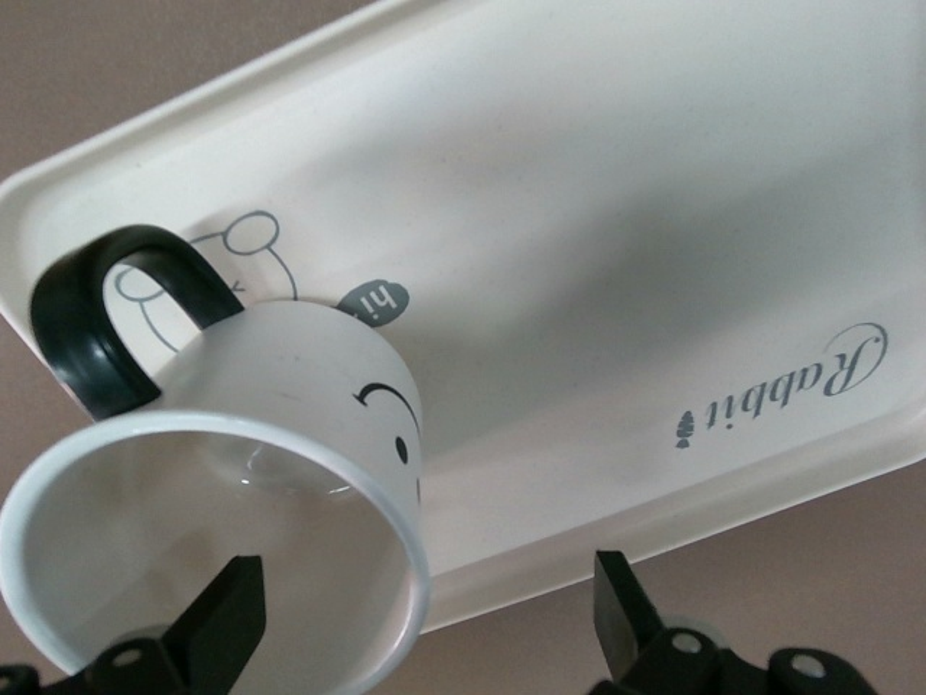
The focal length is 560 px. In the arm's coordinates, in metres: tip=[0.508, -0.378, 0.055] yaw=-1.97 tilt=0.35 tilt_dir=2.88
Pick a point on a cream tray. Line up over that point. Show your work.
Cream tray: at (609, 217)
Going straight down, the gripper lands at: (432, 448)
Offset right in the picture ≈ 0.063 m
Offset up in the picture ≈ 0.086 m
Picture right, in the arm's axes = (cos(yaw), sin(yaw)) = (cos(-1.97), sin(-1.97)) = (-0.389, -0.921)
Picture up, in the arm's axes = (-sin(yaw), cos(yaw)) = (0.921, -0.389)
Move = offset right * picture right + offset up * picture up = 0.063 * (-0.389, -0.921) + 0.086 * (0.921, -0.389) = (0.055, -0.091) m
Target = tip + move = (0.508, -0.378) + (0.055, -0.091) = (0.563, -0.469) m
Length of the move = sqrt(0.055^2 + (-0.091)^2) = 0.106 m
Lined up already (within 0.02 m)? 0.106 >= 0.02, so no
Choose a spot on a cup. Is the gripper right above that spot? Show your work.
Cup: at (274, 419)
Going straight down, the gripper lands at: (432, 448)
Offset right in the picture ≈ -0.030 m
Offset up in the picture ≈ 0.064 m
Picture right, in the arm's axes = (cos(yaw), sin(yaw)) = (cos(-1.97), sin(-1.97)) = (-0.389, -0.921)
Picture up, in the arm's axes = (-sin(yaw), cos(yaw)) = (0.921, -0.389)
Move = offset right * picture right + offset up * picture up = -0.030 * (-0.389, -0.921) + 0.064 * (0.921, -0.389) = (0.071, 0.003) m
Target = tip + move = (0.508, -0.378) + (0.071, 0.003) = (0.579, -0.375) m
Length of the move = sqrt(0.071^2 + 0.003^2) = 0.071 m
Lined up (within 0.02 m)? 0.071 >= 0.02, so no
